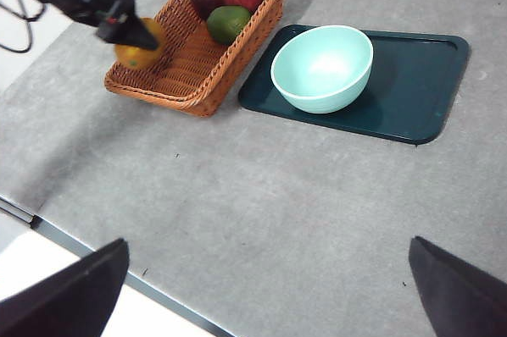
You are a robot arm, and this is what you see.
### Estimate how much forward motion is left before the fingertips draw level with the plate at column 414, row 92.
34.3cm

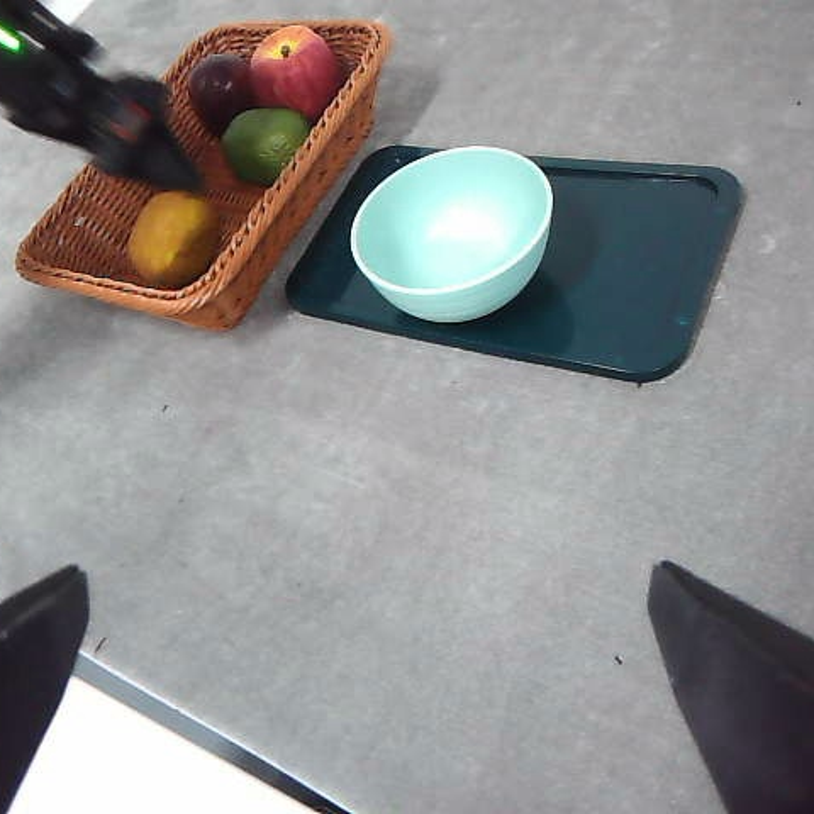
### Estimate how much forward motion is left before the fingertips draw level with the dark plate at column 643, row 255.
36.0cm

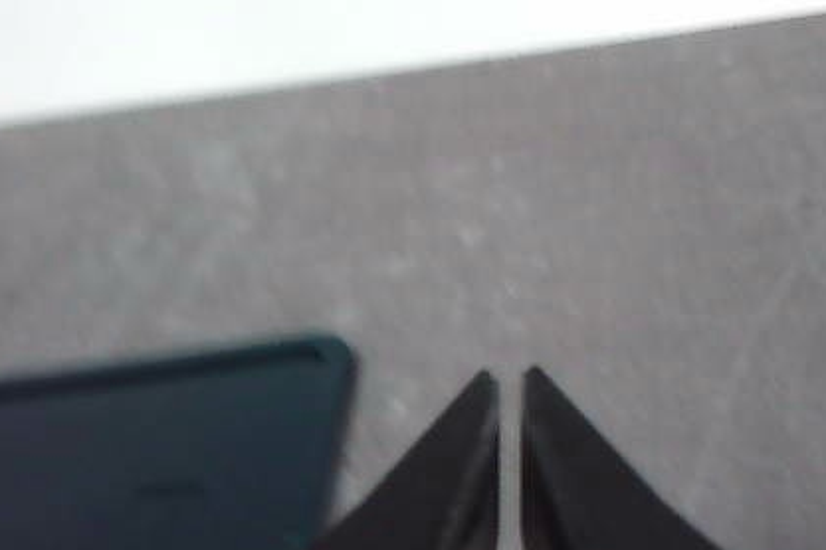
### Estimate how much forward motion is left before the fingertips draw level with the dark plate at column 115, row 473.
20.3cm

